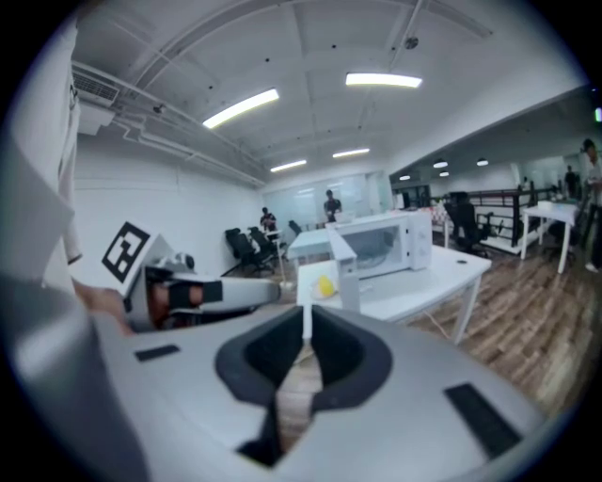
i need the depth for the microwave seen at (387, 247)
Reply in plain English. It's roughly 0.69 metres from the lens.
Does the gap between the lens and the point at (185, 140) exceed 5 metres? nope
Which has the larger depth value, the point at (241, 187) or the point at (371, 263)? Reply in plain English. The farther one is the point at (241, 187).
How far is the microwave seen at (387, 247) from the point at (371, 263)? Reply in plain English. Just about 0.14 metres.
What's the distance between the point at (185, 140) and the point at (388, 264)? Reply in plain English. About 3.83 metres apart.
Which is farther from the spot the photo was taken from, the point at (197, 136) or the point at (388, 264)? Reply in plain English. That's the point at (197, 136).
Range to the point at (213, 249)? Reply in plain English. Roughly 3.02 metres.
